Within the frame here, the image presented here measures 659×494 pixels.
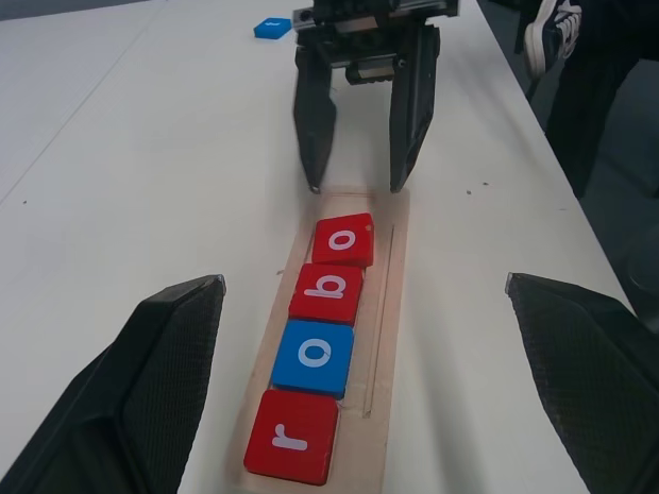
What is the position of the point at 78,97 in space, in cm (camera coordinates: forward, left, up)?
(40.8, 24.3, 14.5)

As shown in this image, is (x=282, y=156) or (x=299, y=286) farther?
(x=282, y=156)

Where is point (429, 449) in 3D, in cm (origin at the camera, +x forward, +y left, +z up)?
(15.8, -3.8, -7.7)

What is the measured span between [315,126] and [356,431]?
131 millimetres

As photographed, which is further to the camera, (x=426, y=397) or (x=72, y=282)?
(x=72, y=282)

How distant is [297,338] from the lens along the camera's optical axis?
0.596ft

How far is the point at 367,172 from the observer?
26.8 centimetres

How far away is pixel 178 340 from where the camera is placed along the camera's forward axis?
0.08m

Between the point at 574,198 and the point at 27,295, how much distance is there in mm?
314

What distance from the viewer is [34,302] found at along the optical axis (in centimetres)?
23.3

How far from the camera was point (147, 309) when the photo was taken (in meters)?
0.08

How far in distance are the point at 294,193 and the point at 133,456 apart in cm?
21.1

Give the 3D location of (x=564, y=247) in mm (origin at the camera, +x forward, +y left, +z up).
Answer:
(213, -120, 0)

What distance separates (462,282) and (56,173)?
11.86 inches

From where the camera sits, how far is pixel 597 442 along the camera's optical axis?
7.0 cm

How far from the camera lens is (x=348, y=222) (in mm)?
226

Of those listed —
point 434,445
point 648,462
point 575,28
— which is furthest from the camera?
point 575,28

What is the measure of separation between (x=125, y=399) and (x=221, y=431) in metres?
0.12

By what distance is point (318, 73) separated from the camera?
22.0 centimetres

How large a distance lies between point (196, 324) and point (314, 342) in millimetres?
98

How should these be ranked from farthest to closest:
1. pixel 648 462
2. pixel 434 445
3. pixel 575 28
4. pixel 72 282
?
1. pixel 575 28
2. pixel 72 282
3. pixel 434 445
4. pixel 648 462

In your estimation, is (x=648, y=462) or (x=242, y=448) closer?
(x=648, y=462)

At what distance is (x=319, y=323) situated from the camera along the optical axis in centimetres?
18.5
